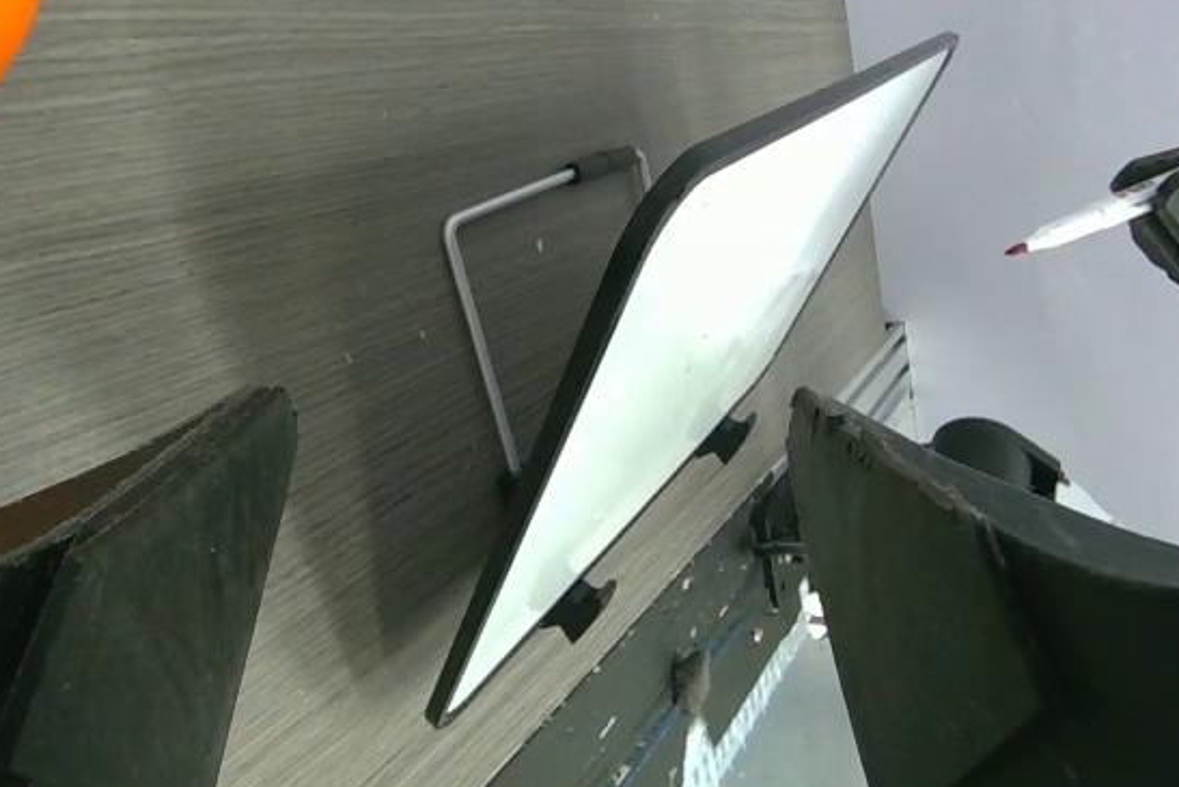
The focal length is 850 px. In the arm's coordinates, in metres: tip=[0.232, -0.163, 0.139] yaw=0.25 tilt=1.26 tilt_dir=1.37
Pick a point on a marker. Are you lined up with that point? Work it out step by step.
Marker: at (1113, 210)
Where the gripper would land, going straight down: (163, 412)
Gap right in the image ≈ 0.222 m
Gap up in the image ≈ 0.069 m
Image right, in the arm's axes = (cos(yaw), sin(yaw)) = (cos(0.25), sin(0.25)) = (0.969, 0.247)
Image up, in the arm's axes = (-sin(yaw), cos(yaw)) = (-0.247, 0.969)
Move = gap right × image right + gap up × image up = 0.222 × (0.969, 0.247) + 0.069 × (-0.247, 0.969) = (0.198, 0.122) m
New position = tip + move = (0.232, -0.163) + (0.198, 0.122) = (0.430, -0.041) m
Length of the move = √(0.198² + 0.122²) = 0.233 m
Lined up (within 0.02 m)? 0.233 ≥ 0.02, so no
